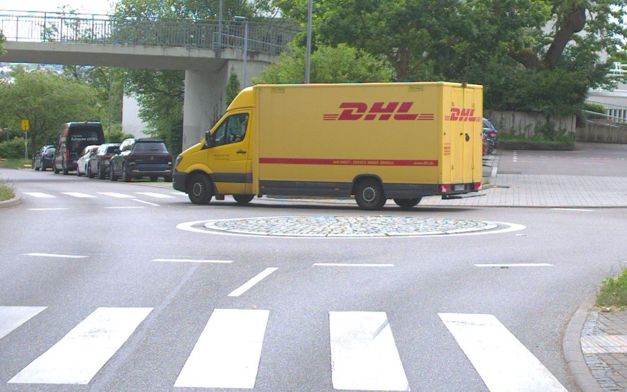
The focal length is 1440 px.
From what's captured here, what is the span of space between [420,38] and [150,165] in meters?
16.6

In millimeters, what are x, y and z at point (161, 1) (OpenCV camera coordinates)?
(-7292, -9270, 69274)

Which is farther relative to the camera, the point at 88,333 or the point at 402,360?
the point at 88,333

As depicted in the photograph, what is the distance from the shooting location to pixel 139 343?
35.7 feet

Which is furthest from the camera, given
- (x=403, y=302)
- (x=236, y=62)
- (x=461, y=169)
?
(x=236, y=62)

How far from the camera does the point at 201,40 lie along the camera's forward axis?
70032 mm

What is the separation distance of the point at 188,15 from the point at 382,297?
55.3 meters

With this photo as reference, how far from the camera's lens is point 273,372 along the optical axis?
9797 mm

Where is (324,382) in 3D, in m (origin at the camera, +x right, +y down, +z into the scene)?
(0.08, 1.21, 9.44)

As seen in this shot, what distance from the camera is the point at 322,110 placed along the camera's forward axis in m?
30.9

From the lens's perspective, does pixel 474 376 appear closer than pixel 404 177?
Yes

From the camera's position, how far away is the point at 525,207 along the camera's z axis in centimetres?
3114

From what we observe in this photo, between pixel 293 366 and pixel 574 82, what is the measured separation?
52895 millimetres

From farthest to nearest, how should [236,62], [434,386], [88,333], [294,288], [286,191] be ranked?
[236,62] → [286,191] → [294,288] → [88,333] → [434,386]

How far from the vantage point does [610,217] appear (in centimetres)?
2822

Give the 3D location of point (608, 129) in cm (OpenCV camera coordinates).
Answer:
(1382, -311, 6723)

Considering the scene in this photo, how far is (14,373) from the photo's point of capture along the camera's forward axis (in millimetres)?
9447

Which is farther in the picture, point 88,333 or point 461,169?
point 461,169

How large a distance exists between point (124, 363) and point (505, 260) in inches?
360

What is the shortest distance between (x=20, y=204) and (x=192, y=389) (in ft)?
68.9

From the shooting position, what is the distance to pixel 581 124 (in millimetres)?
61658

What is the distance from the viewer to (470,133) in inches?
1166

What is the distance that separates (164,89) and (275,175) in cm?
4177
